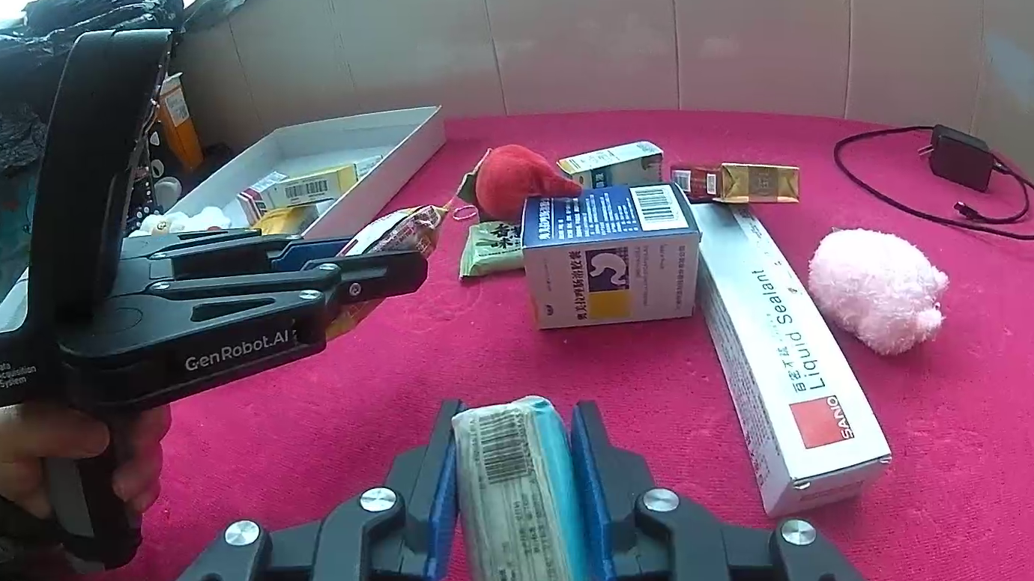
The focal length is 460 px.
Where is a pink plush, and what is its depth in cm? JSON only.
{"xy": [871, 283], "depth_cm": 16.4}
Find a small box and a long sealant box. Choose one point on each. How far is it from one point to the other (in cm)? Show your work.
Small box: at (605, 253), depth ≈ 20.0 cm
Long sealant box: at (809, 425), depth ≈ 13.1 cm
Offset across the image ≈ 8.8 cm
Depth offset = 20.0 - 13.1 = 6.9 cm
Total distance = √(offset across the image² + depth offset²) = √(8.8² + 6.9²) = 11.2 cm
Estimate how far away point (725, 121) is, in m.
0.414
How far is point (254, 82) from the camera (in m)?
0.554
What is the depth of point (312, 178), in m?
0.310
